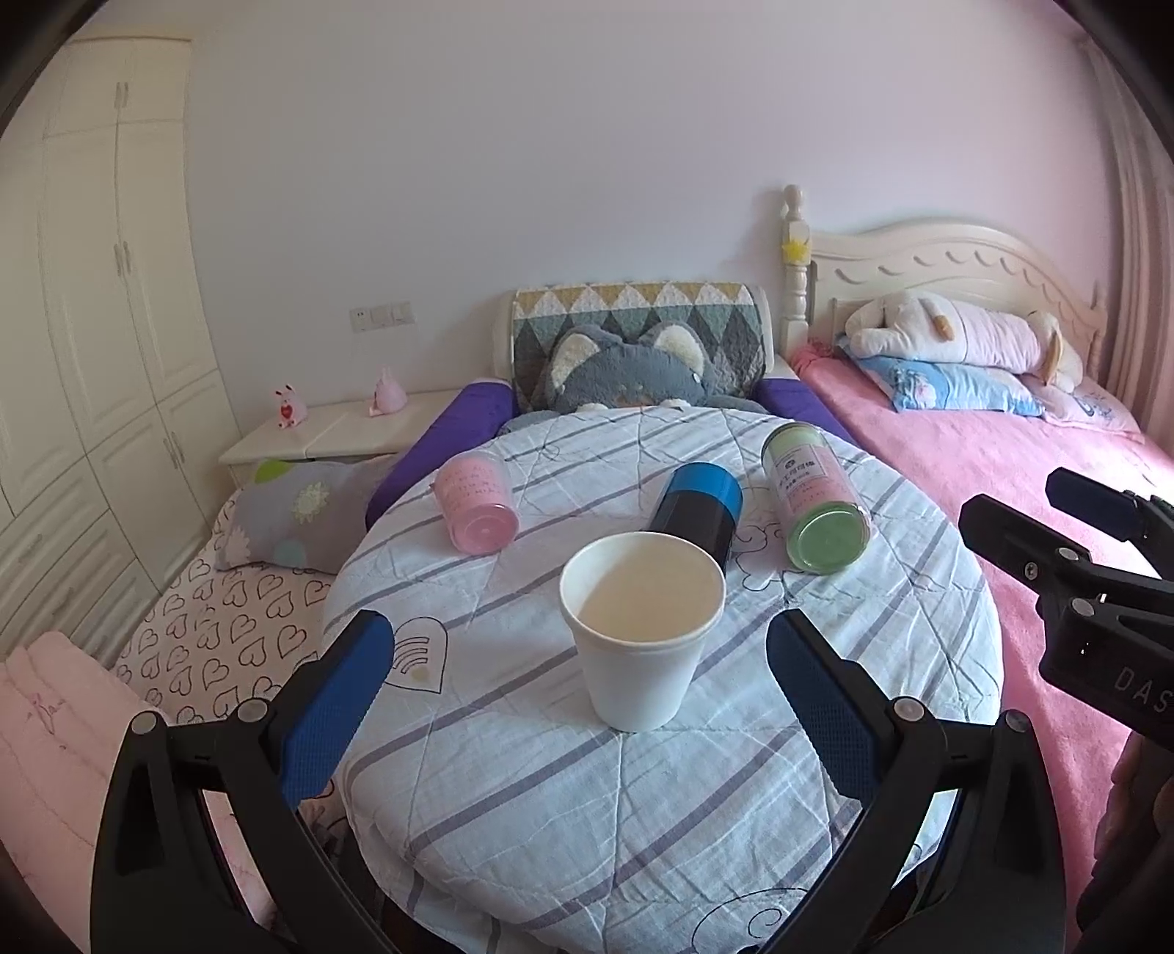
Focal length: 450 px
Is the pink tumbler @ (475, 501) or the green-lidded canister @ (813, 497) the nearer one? the green-lidded canister
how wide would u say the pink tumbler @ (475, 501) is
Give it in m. 0.057 metres
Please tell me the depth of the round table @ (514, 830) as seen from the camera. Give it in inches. 6.7 inches
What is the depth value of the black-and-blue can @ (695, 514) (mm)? 286 millimetres
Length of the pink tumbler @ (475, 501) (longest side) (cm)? 8.7 centimetres
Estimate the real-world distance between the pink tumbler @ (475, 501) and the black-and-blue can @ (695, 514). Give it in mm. 161 millimetres
